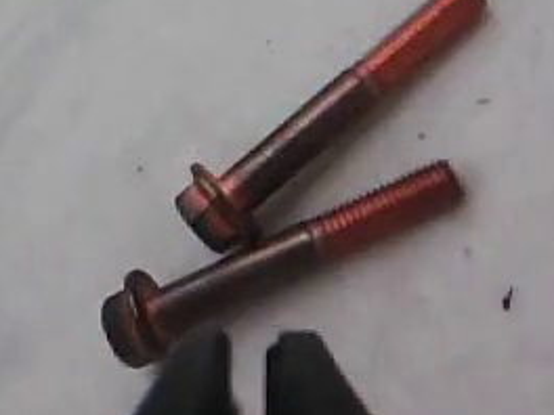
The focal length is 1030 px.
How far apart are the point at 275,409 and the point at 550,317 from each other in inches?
3.87

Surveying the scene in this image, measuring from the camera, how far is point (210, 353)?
0.113 meters

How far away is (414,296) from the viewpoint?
196 mm

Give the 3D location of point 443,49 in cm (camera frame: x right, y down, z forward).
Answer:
(3.4, -3.2, 20.6)

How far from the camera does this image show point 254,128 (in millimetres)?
217

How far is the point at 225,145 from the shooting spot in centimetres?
21.8

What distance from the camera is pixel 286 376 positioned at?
0.348ft

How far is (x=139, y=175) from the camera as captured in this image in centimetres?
22.4

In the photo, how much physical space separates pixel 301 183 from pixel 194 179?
0.023 metres

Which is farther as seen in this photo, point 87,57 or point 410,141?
point 87,57

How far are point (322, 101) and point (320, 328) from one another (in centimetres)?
4.5

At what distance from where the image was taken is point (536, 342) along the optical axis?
0.612 ft

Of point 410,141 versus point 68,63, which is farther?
point 68,63

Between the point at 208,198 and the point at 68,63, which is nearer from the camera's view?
the point at 208,198

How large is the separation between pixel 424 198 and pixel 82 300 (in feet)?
0.252

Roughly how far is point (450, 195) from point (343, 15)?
48 mm

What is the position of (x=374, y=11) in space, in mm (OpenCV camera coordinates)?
(21, -41, 214)

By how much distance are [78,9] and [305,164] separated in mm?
74

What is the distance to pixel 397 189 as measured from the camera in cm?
19.8

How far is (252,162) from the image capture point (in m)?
0.210

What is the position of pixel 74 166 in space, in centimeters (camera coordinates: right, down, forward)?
(-4.6, -0.9, 23.1)
